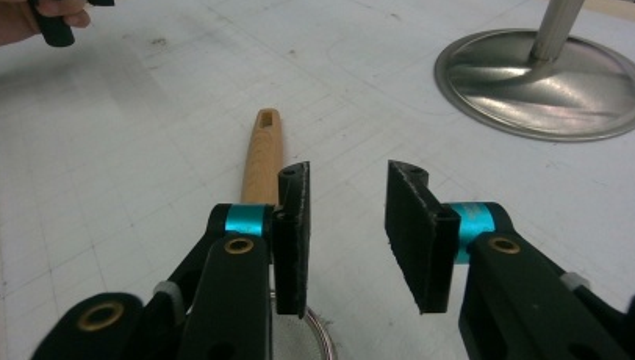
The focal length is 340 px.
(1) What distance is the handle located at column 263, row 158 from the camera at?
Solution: The camera is 207 millimetres from the handle located at column 263, row 158.
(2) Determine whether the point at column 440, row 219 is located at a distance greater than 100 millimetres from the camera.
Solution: No.
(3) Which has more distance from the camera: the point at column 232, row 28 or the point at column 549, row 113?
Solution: The point at column 232, row 28, it's more distant.
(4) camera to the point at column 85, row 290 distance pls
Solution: It's roughly 179 millimetres from the lens.
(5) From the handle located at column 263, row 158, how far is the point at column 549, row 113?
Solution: Around 189 millimetres.
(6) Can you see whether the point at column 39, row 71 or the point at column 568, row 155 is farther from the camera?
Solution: Farther: the point at column 39, row 71
